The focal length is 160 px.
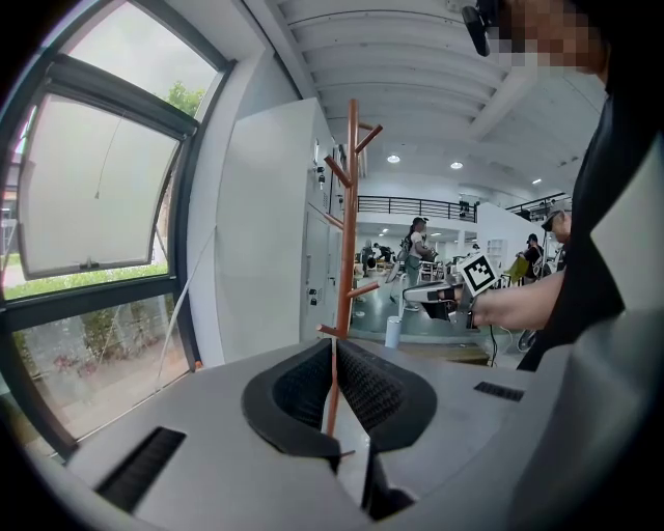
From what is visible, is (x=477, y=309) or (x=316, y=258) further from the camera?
(x=316, y=258)

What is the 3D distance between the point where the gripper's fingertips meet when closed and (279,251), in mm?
461

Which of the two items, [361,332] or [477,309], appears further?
[361,332]

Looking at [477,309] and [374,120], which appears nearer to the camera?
[477,309]

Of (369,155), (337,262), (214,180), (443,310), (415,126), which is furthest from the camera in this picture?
(369,155)

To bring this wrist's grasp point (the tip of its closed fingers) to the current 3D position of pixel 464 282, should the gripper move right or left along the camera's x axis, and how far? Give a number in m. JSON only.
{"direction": "right", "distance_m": 0.235}

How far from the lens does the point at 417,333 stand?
2031mm

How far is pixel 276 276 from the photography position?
1.734ft

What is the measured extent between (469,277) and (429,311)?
0.420 ft

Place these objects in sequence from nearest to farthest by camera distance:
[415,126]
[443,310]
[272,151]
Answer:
[443,310] < [272,151] < [415,126]

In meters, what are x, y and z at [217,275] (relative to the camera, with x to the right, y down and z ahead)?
(-0.517, 0.053, 0.603)

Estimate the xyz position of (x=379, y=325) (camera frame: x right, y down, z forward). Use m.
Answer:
(0.677, 0.920, 2.199)

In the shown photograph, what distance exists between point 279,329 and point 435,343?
2293 millimetres

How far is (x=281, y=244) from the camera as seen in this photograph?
1.687 feet

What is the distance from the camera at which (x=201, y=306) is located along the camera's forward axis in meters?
0.656

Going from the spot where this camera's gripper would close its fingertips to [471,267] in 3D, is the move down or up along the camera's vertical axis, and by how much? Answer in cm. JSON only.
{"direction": "up", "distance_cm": 4.7}

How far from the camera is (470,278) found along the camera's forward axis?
0.235 metres

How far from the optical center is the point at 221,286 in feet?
1.975

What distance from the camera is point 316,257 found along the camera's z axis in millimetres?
663

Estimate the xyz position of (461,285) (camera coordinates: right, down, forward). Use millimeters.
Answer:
(242, 42, 249)

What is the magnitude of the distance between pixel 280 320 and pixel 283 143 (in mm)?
661

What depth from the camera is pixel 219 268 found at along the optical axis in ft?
1.955

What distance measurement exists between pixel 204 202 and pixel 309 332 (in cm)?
78.3

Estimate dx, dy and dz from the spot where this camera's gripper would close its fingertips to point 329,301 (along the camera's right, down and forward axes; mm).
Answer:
(-36, 189, 877)

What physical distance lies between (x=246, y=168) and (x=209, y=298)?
2.017 feet

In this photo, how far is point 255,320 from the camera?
56.8cm

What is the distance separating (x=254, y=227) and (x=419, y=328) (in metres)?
2.560
